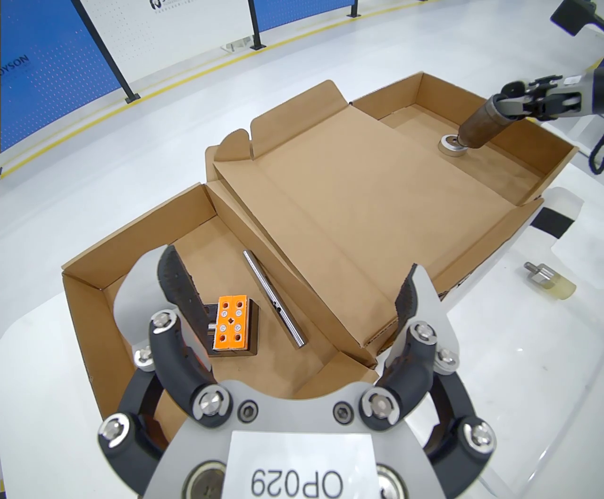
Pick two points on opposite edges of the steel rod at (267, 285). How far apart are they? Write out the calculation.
True span ≈ 15.2 cm
Edge pixels: (245, 250), (304, 346)
Span in the image = √((304 − 245)² + (346 − 250)²) = 113 px
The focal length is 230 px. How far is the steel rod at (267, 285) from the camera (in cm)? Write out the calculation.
Distance = focal length × true span / span in the image = 230 × 15.2 / 113 = 30.9 cm
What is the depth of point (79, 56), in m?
1.749
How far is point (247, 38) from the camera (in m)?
2.542
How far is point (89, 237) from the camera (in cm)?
130.1
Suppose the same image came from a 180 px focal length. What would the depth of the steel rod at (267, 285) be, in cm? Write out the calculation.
Distance = focal length × true span / span in the image = 180 × 15.2 / 113 = 24.2 cm
